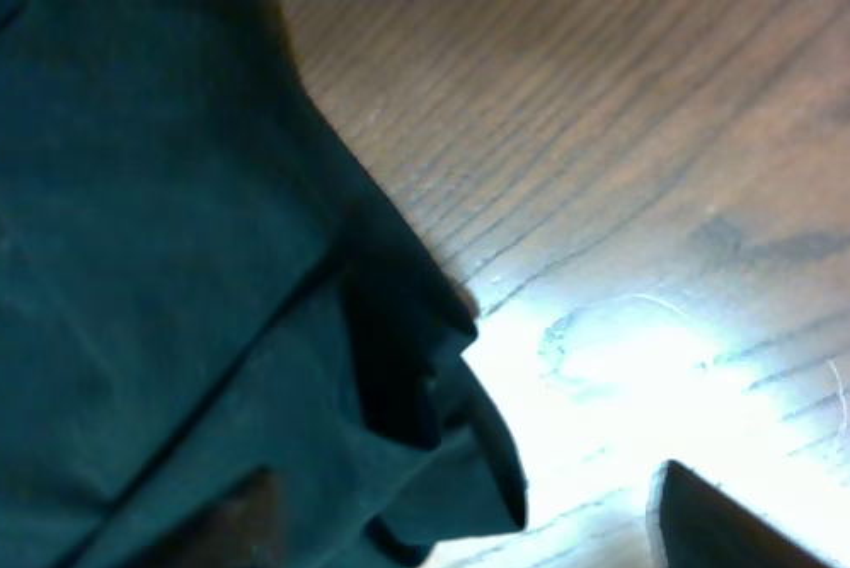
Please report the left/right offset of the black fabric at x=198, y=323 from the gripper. 98 mm to the left
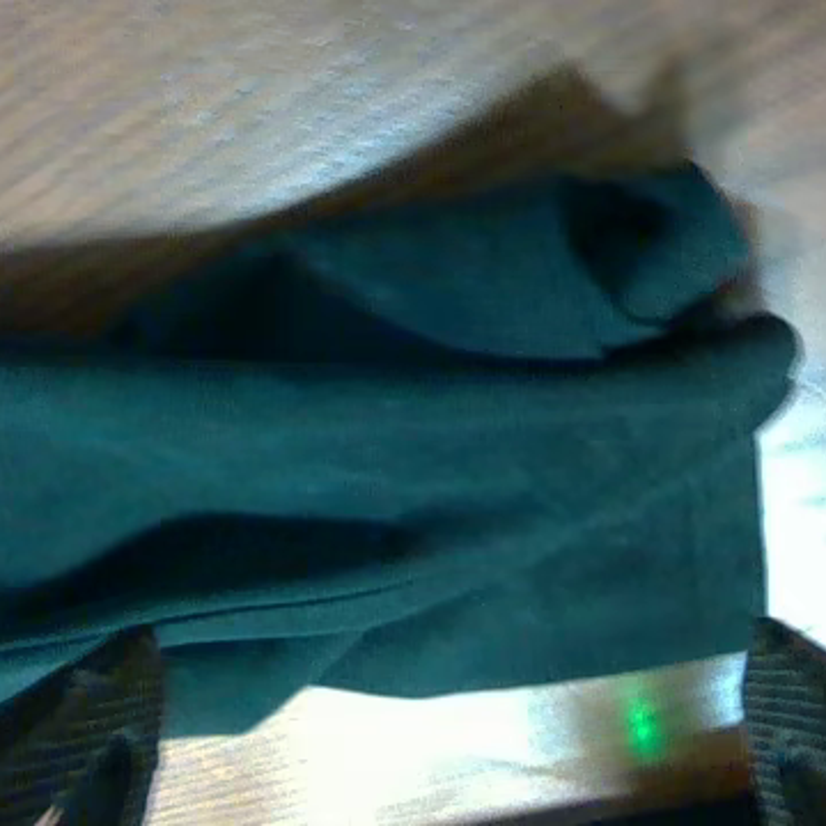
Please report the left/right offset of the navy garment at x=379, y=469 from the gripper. 17 mm to the left
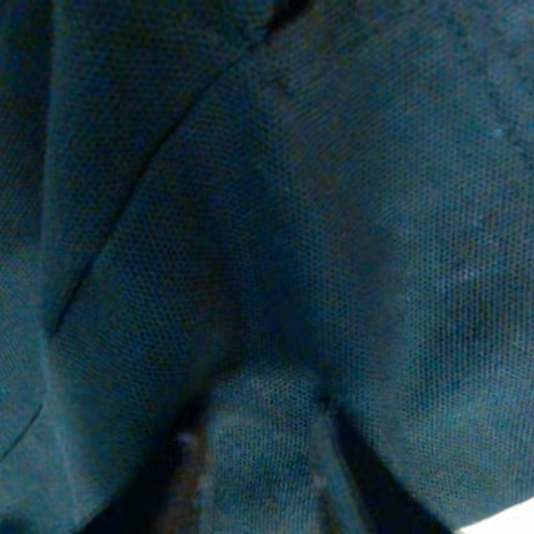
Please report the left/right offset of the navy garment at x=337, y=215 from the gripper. 15 mm to the right
